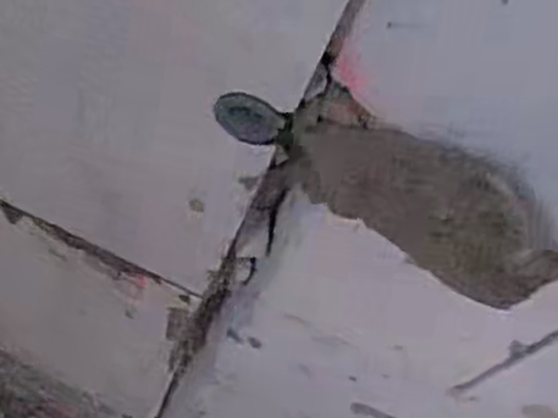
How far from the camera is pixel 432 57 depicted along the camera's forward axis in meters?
0.392

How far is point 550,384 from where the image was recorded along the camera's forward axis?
57.4 cm

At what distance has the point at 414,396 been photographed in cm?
67.8

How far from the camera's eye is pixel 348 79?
419 mm

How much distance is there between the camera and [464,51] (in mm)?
384

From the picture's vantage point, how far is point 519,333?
1.790 feet

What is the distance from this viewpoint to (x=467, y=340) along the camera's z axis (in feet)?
1.885

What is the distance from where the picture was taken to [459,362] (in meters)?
0.598
